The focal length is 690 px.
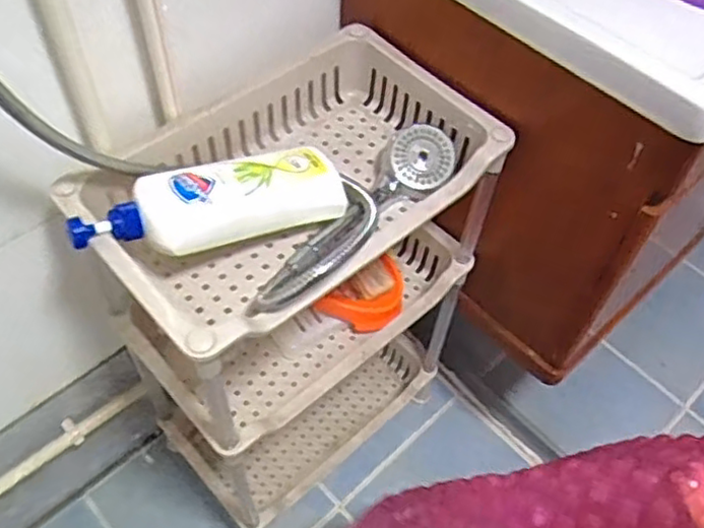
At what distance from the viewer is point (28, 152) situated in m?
0.659

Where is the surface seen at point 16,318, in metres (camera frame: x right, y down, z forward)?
(-0.423, 0.069, 0.869)

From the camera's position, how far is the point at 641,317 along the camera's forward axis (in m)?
1.395

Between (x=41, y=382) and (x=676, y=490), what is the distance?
786mm

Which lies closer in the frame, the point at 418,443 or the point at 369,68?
the point at 369,68

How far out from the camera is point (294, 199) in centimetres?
68.8

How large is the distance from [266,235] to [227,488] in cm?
51.1

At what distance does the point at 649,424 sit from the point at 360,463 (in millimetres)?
537

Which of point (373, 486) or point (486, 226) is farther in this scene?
point (373, 486)

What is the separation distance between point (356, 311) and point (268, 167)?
0.262 metres

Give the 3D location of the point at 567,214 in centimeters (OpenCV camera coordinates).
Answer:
(23.0, -5.3, 73.5)

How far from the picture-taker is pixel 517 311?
0.912 meters

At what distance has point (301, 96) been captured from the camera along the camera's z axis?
2.644ft

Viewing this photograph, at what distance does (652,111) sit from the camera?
583 mm

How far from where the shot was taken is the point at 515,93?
2.291ft

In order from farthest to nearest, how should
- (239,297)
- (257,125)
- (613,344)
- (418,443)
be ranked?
(613,344) → (418,443) → (257,125) → (239,297)

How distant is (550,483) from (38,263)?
0.661 meters

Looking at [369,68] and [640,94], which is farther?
[369,68]

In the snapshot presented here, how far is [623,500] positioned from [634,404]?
0.943 meters

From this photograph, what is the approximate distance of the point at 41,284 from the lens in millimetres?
860

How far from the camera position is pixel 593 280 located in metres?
0.809

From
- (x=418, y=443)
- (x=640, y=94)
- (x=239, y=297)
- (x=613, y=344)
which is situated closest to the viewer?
(x=640, y=94)

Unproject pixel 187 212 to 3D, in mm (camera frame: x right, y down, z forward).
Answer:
(-152, -47, 634)
